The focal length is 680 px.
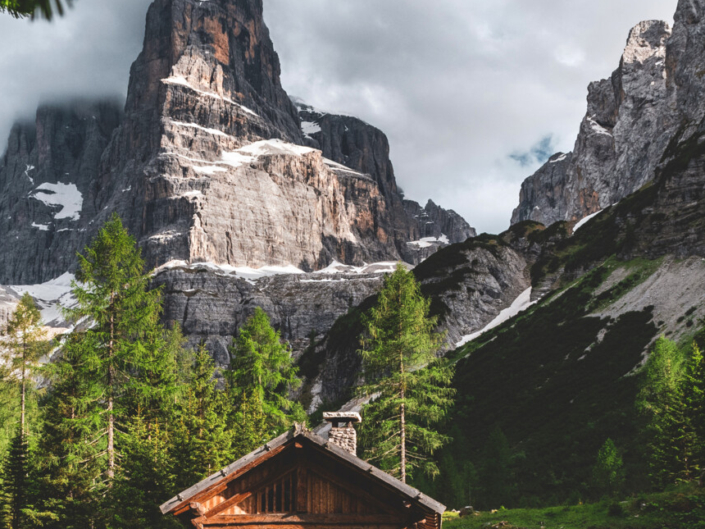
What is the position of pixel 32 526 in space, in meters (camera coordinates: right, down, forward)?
(-12.19, 9.99, 24.27)

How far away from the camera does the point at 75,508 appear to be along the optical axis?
23210 mm

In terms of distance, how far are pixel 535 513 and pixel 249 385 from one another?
15.3 meters

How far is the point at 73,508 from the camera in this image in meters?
23.2

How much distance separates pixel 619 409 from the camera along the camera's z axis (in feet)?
219

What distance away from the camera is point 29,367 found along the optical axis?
104ft

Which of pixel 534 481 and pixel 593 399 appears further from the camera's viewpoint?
pixel 593 399

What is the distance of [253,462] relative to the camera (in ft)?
48.2

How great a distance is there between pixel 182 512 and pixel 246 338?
22.4m

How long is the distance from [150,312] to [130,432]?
4486 mm

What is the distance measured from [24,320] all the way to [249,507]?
2523 cm

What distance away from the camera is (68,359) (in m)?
24.7

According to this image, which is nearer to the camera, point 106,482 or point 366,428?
point 106,482

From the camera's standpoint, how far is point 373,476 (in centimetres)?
1476

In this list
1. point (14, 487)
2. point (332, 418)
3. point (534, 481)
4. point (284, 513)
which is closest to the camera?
point (284, 513)

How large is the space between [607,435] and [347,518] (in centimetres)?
5371

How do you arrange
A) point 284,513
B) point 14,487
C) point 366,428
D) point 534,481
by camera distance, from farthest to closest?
point 534,481
point 366,428
point 14,487
point 284,513

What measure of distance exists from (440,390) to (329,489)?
682 inches

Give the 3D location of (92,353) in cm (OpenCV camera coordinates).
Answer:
(-916, 313, 2275)

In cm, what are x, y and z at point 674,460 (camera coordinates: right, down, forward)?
(1649, 1031, 3846)

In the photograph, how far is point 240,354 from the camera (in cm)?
3776

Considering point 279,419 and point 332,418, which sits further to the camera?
point 279,419

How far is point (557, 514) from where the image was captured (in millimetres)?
27665
